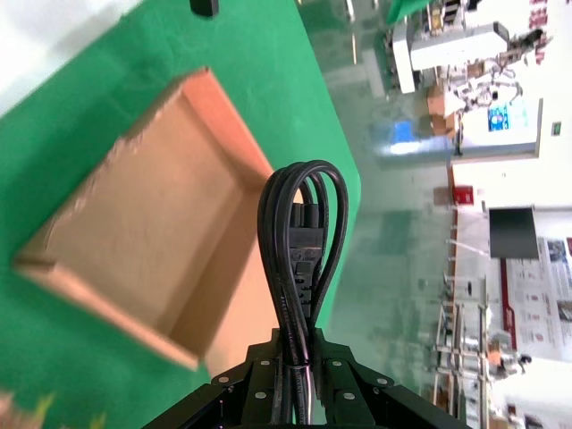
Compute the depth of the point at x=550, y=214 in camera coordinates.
529 centimeters.
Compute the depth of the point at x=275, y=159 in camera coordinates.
58 centimeters.
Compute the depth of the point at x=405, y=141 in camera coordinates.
416 centimeters.
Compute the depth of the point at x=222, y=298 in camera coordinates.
39 centimeters.
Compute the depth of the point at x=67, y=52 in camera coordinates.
31 centimeters.
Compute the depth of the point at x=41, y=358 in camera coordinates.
27 centimeters.
